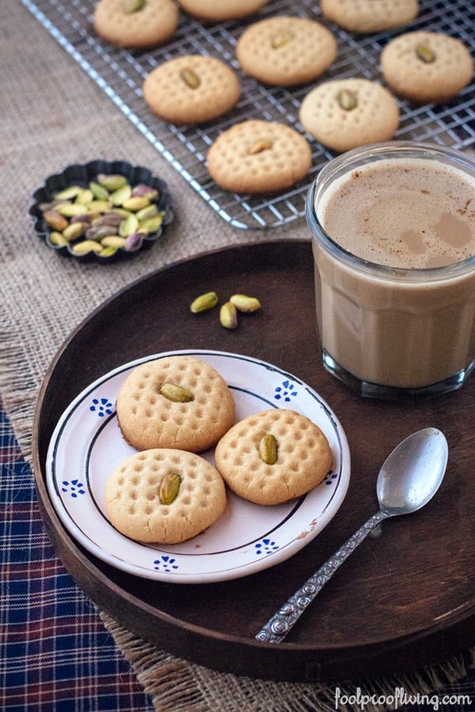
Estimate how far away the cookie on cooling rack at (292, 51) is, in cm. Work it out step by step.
Opposite edges: (235, 51), (336, 51)
Physical span ≈ 6.7 cm
Apparent span = 336 − 235 = 101 px
Focal length ≈ 1520 px
Depth = focal length × physical span / apparent span = 1520 × 6.7 / 101 = 100.8 cm
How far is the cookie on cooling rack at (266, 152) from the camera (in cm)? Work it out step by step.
Opposite edges: (206, 157), (312, 157)
Physical span ≈ 6.4 cm
Apparent span = 312 − 206 = 106 px
Depth = focal length × physical span / apparent span = 1520 × 6.4 / 106 = 91.8 cm
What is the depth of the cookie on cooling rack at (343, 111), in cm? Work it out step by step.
Opposite edges: (299, 115), (399, 115)
Physical span ≈ 6.2 cm
Apparent span = 399 − 299 = 100 px
Depth = focal length × physical span / apparent span = 1520 × 6.2 / 100 = 94.2 cm
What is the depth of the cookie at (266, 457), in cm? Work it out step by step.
Opposite edges: (214, 457), (333, 457)
Physical span ≈ 5.5 cm
Apparent span = 333 − 214 = 119 px
Depth = focal length × physical span / apparent span = 1520 × 5.5 / 119 = 70.3 cm
